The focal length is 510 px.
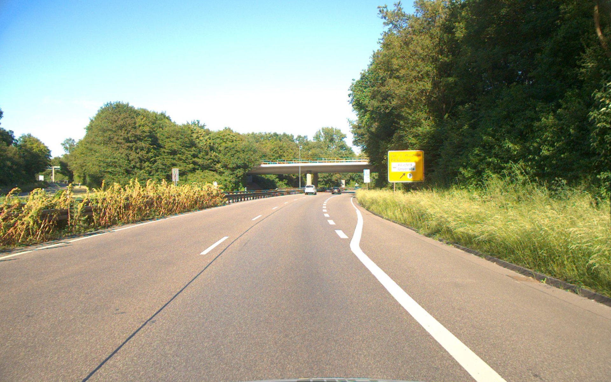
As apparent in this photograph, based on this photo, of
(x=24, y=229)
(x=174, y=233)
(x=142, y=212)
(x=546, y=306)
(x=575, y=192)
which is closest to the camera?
(x=546, y=306)

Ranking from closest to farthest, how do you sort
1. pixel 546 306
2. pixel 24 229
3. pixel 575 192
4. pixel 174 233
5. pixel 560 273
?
pixel 546 306, pixel 560 273, pixel 24 229, pixel 174 233, pixel 575 192

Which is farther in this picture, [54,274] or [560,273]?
[560,273]

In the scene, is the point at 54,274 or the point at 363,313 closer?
the point at 363,313

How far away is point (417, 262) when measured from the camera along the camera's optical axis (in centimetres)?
1031

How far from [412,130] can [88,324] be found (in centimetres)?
3970

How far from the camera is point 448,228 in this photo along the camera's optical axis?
15990 millimetres

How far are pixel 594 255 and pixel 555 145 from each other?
34.5 feet

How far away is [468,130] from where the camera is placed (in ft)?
96.3

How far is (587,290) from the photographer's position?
8.09m

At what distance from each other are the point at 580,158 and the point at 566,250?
8.34m

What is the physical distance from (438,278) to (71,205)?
446 inches

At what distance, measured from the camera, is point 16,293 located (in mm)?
6455

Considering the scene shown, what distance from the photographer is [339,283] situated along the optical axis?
780 centimetres

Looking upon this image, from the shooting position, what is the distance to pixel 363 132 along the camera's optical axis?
79.1 meters

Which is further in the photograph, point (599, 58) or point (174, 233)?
point (599, 58)

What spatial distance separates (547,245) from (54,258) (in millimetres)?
9114

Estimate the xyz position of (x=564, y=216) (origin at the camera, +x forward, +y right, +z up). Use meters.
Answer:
(9.28, 4.58, -0.49)

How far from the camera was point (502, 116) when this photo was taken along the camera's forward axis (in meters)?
24.1

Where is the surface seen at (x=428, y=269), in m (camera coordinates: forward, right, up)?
(9.48, 2.18, -1.43)

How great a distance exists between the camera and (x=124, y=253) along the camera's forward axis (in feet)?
33.3

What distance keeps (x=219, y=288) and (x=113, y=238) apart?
620 centimetres

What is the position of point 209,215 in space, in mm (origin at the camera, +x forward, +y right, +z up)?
(22142, -4331, -1111)
